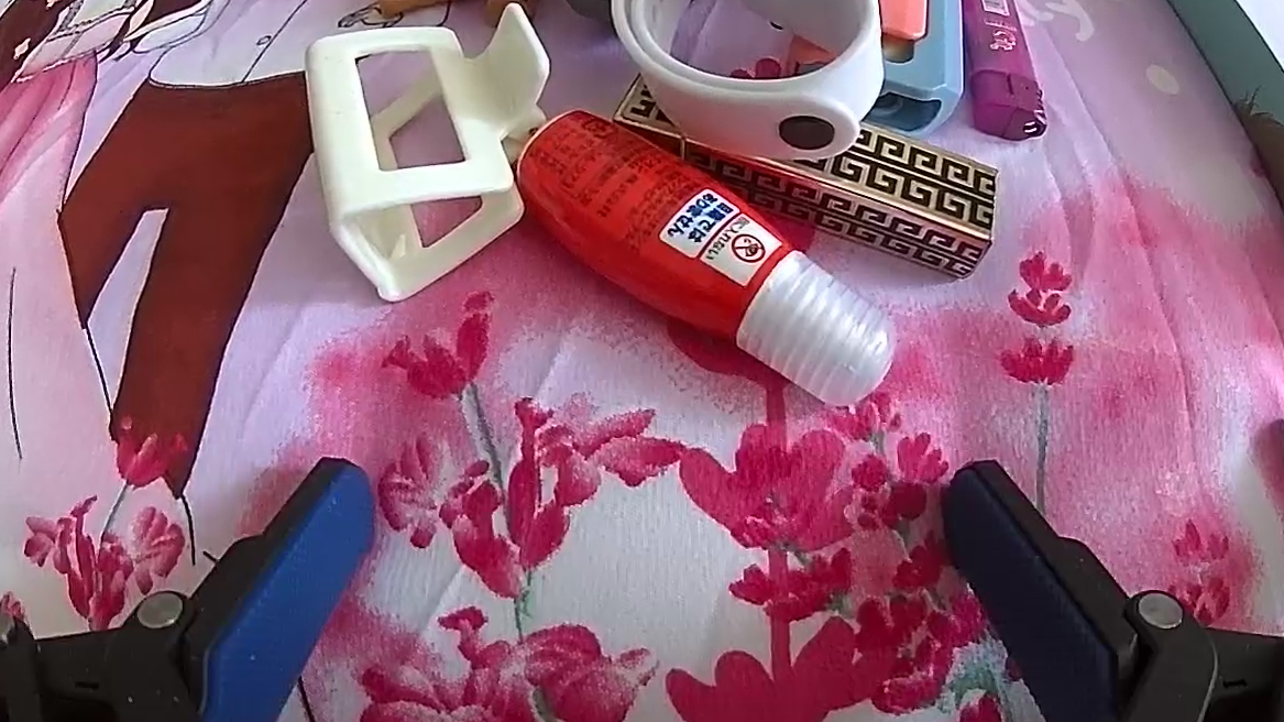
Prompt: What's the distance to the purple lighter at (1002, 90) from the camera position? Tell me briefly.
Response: I'd say 14.9 cm.

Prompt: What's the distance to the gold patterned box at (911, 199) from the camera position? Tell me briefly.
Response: I'd say 12.3 cm.

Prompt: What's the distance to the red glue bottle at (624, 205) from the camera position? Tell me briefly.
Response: I'd say 11.6 cm.

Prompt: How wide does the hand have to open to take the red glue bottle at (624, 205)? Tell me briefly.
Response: Maybe 2.3 cm.

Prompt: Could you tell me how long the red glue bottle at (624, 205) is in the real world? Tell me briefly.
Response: I'd put the red glue bottle at (624, 205) at 7.6 cm.

